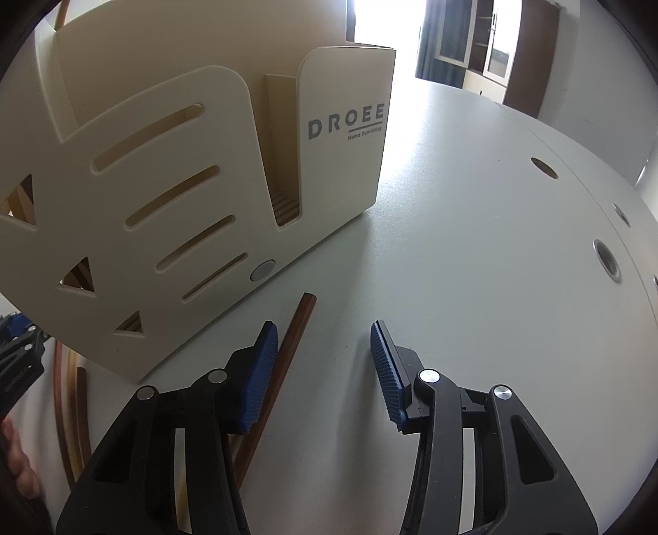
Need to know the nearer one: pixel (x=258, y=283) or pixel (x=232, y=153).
Pixel (x=232, y=153).

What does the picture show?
A black gripper with blue pads reaches toward a thin brown stick on a white table, next to a cream slotted holder.

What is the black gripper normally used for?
Grasping and picking up objects.

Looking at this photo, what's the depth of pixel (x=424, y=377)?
7.6cm.

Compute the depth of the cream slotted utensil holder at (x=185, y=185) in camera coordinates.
7.6cm.

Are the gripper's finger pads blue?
Yes, the finger pads are blue.

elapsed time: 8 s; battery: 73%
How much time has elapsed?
8 seconds have elapsed.

